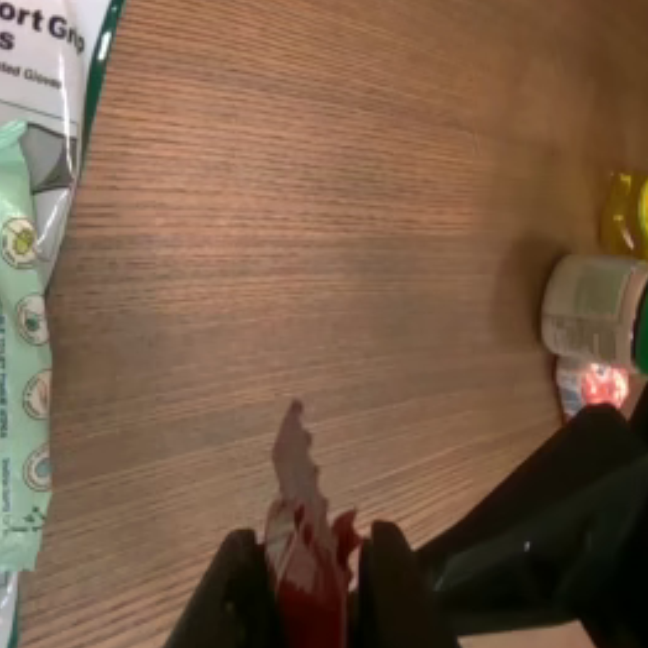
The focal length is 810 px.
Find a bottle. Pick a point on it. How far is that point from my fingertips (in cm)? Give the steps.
Where the fingertips would meet: pixel (309, 570), depth: about 9.5 cm
Bottle: pixel (619, 310), depth: about 45.3 cm
Forward = object depth - fingertip depth = 45.3 - 9.5 = 35.8 cm
Right of the fingertips: about 17.2 cm
Down from the fingertips: about -2.0 cm
Distance = sqrt(forward^2 + right^2 + down^2) = sqrt(35.8^2 + 17.2^2 + (-2.0)^2) = 39.8 cm
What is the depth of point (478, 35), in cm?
38.5
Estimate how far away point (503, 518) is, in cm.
16.8
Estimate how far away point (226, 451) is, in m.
0.305
